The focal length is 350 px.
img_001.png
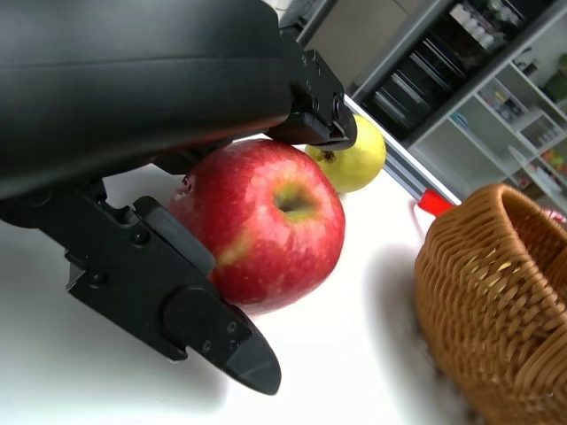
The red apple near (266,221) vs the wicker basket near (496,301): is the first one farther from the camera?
no
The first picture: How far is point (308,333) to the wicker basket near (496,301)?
3.6 inches
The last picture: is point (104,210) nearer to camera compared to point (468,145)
yes
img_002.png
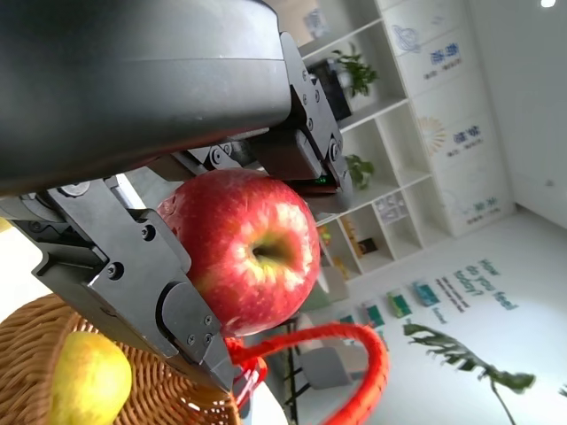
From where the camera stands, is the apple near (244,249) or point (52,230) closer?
point (52,230)
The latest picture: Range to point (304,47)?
127.8 inches
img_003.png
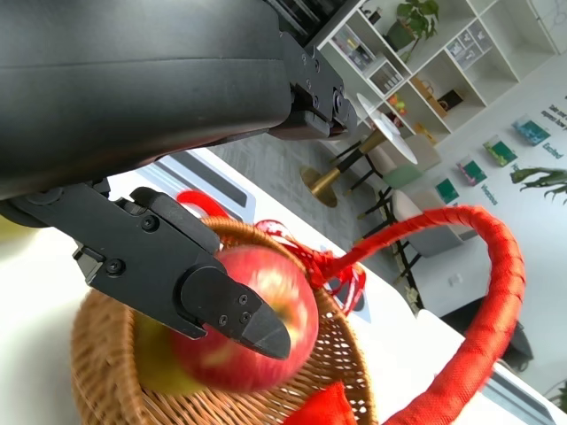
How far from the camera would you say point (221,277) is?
4.1 inches
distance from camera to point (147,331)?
6.2 inches
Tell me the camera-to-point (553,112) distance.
113.0 inches
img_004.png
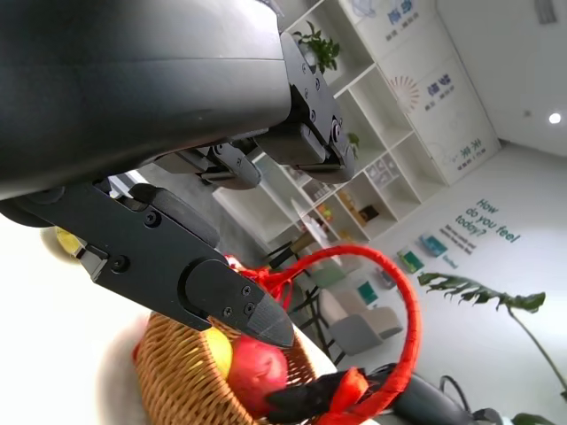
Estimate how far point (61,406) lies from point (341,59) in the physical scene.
150.5 inches
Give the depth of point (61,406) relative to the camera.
8.8 inches
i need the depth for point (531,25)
99.0 inches
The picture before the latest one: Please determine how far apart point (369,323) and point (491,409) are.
12.2 inches
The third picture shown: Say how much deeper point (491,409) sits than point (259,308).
18.4 inches
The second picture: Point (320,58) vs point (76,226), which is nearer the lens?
point (76,226)
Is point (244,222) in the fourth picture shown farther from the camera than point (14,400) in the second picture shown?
yes
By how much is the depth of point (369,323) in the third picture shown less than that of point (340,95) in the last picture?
127.2 inches
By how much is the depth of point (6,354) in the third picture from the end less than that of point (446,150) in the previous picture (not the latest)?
134.4 inches
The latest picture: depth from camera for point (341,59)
141.0 inches
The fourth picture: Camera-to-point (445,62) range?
135.0 inches
